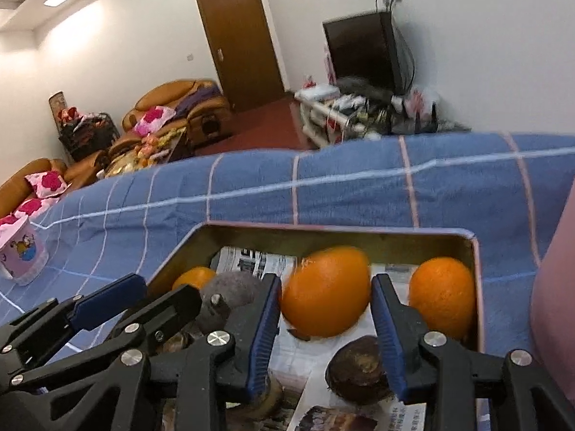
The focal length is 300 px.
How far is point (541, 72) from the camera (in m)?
0.70
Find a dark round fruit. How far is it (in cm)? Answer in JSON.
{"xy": [356, 377], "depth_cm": 12.1}
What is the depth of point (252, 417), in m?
0.13
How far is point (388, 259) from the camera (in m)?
0.19
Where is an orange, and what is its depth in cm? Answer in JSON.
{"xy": [326, 294], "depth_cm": 10.2}
